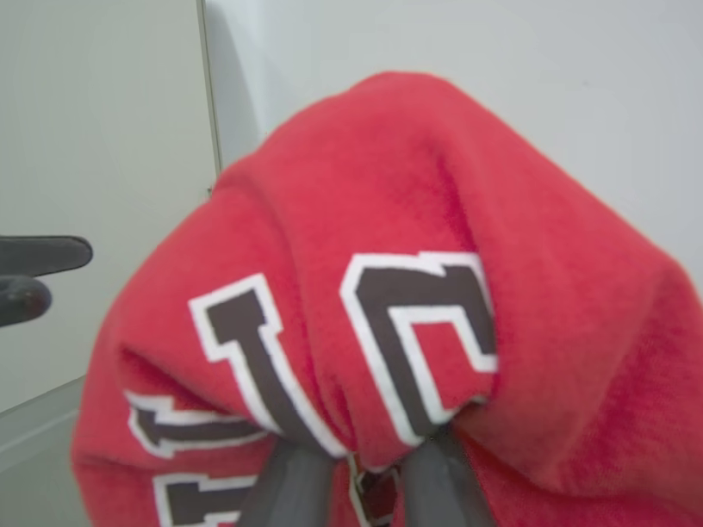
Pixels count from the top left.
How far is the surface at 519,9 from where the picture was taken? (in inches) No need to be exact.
23 inches
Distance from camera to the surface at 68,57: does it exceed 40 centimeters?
yes
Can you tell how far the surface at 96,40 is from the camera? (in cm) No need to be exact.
57 centimeters
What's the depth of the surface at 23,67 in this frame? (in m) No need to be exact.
0.52 meters
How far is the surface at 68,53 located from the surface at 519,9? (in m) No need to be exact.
0.58 meters
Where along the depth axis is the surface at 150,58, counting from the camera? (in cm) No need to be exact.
70 centimeters
